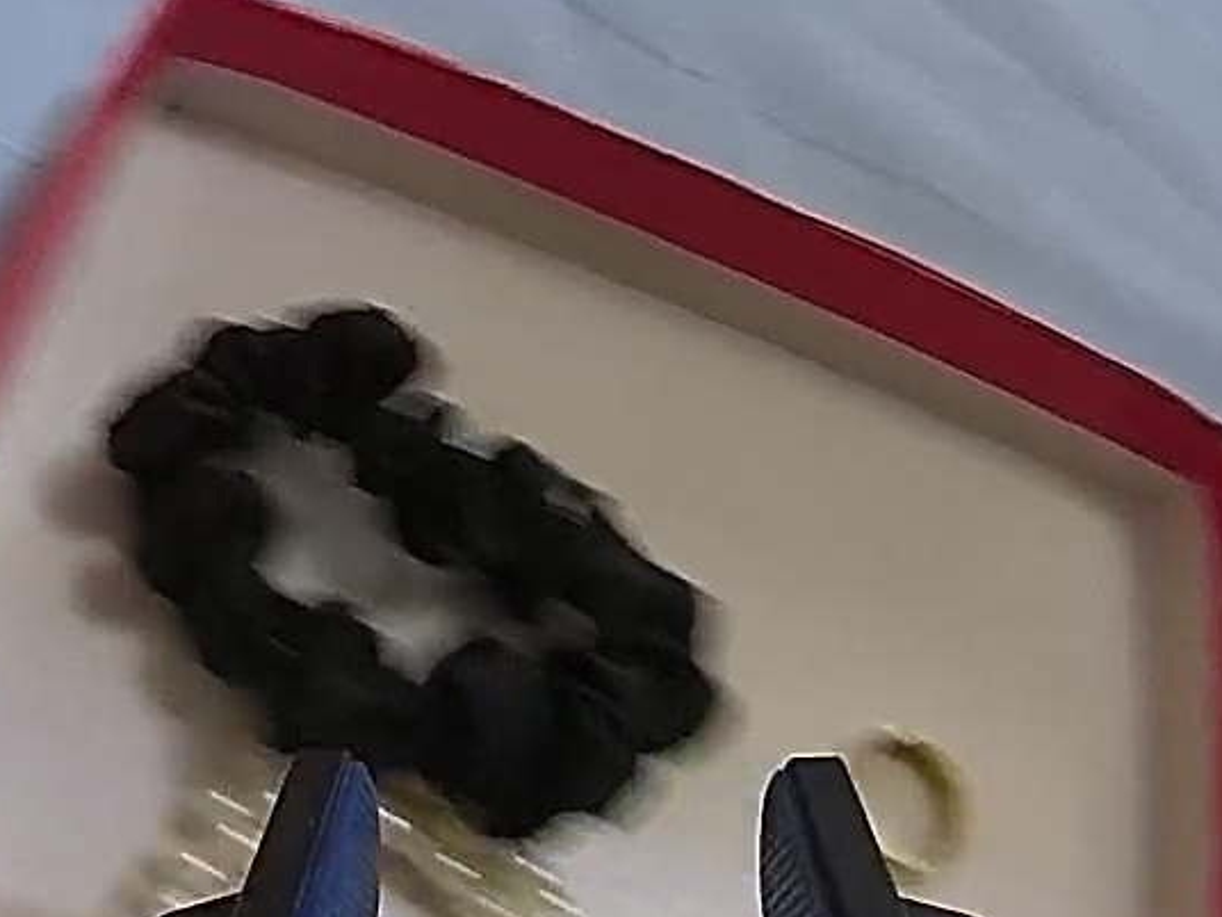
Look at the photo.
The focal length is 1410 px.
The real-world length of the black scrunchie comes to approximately 7.9 cm.
